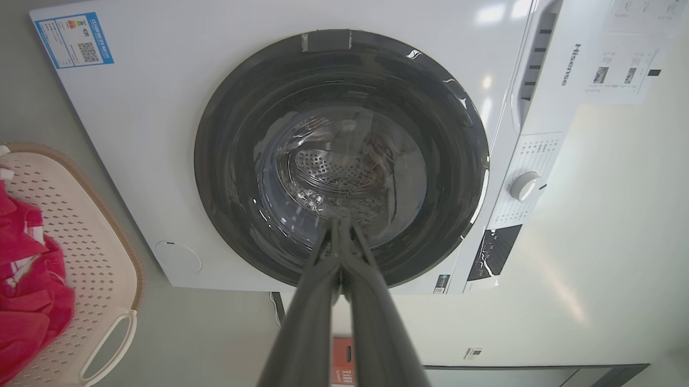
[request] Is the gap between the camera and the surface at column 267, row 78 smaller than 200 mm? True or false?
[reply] false
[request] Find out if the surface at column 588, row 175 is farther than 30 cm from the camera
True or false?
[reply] true
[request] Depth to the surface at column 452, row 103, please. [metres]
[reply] 0.450 m
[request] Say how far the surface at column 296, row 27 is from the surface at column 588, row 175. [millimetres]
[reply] 623 mm
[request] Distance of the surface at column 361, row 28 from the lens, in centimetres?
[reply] 40.0 cm
